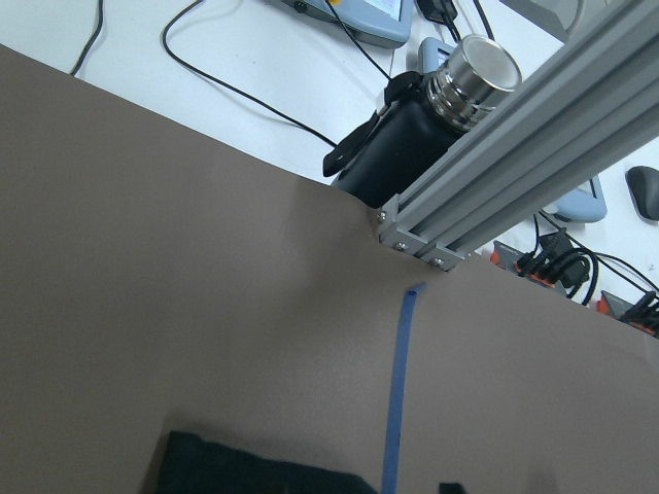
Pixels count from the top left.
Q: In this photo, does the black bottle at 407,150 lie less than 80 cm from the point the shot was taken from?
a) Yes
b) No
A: a
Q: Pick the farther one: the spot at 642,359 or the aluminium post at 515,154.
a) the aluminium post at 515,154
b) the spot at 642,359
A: b
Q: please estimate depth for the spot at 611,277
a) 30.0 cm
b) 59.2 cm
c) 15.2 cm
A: b
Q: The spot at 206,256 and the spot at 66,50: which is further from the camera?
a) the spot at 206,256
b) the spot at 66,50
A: b
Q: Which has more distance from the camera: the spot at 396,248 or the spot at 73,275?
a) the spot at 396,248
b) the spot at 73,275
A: a
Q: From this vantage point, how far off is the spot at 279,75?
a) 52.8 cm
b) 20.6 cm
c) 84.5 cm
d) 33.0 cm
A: a
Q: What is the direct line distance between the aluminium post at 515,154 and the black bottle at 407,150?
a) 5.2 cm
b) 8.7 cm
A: b
